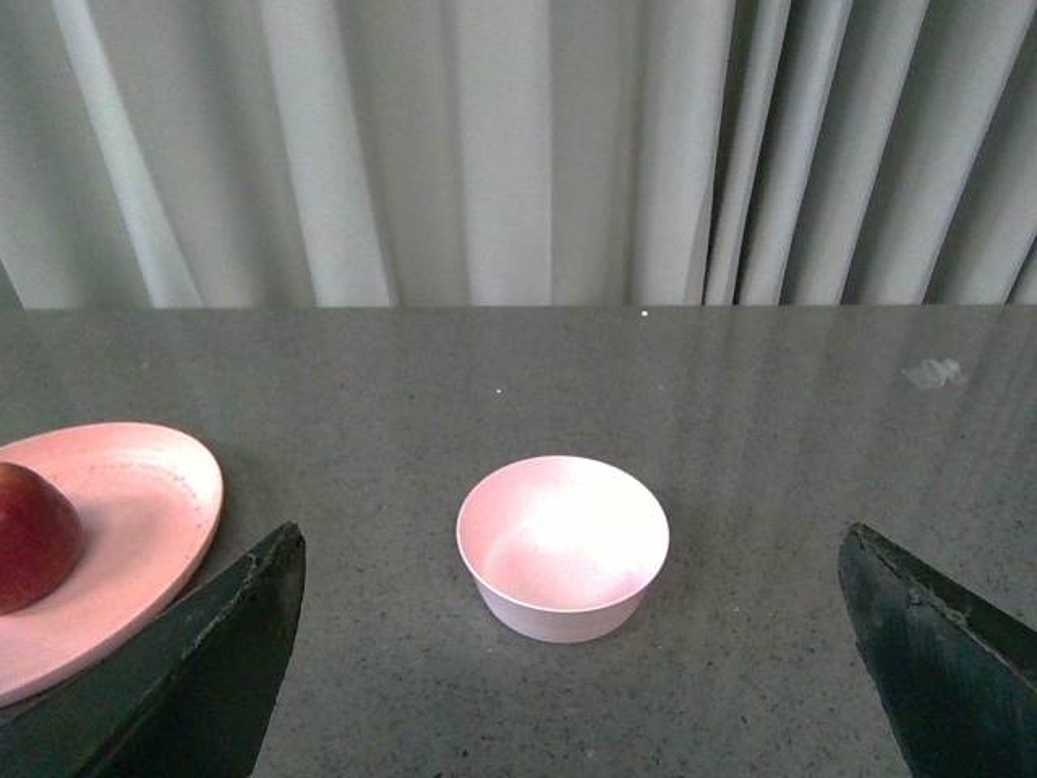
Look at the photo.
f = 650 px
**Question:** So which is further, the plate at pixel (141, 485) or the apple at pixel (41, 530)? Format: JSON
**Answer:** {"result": "plate"}

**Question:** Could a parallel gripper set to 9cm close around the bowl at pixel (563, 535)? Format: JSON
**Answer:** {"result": false}

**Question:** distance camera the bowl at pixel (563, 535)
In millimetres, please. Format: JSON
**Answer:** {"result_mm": 421}

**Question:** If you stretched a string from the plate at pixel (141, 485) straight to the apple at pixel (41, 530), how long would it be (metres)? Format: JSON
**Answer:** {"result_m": 0.10}

